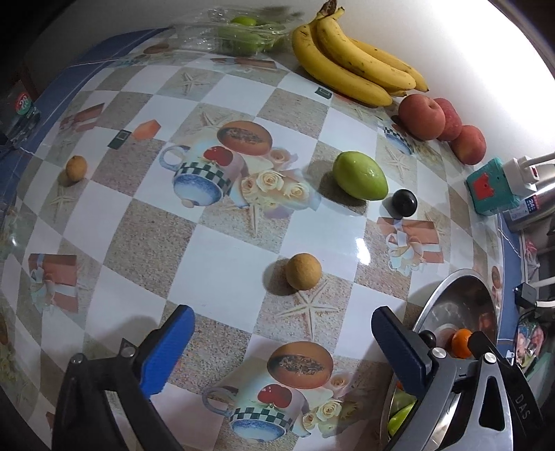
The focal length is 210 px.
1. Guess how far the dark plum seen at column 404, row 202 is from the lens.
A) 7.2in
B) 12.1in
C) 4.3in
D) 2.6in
A
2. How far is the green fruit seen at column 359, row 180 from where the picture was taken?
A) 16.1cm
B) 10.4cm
A
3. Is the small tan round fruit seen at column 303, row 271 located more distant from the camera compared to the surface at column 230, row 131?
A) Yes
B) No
B
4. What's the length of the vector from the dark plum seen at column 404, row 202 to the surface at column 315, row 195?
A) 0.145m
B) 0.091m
B
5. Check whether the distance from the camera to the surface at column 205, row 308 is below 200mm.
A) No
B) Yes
B
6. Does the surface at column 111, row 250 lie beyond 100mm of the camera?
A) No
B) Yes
B
